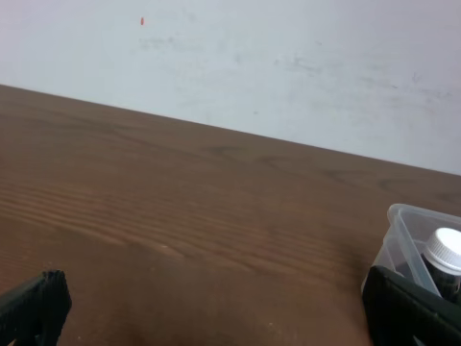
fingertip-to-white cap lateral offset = Right: 6.8 inches
